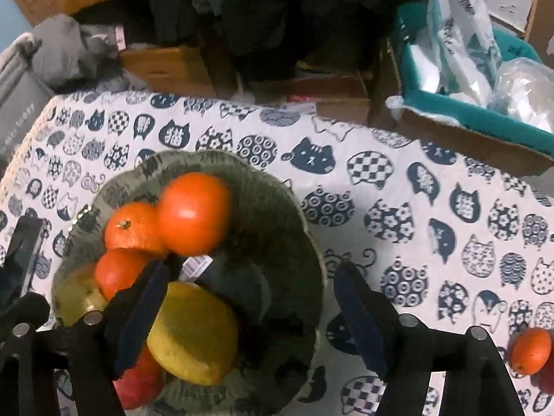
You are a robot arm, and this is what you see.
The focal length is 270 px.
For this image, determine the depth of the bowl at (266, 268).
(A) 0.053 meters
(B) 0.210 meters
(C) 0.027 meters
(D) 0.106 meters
B
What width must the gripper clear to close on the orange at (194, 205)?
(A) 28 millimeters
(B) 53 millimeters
B
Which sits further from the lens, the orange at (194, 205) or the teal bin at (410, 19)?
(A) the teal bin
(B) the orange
A
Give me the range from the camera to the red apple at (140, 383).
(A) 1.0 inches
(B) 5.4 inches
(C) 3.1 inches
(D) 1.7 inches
B
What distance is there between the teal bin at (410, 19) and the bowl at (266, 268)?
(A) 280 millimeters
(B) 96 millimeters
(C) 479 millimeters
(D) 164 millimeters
C
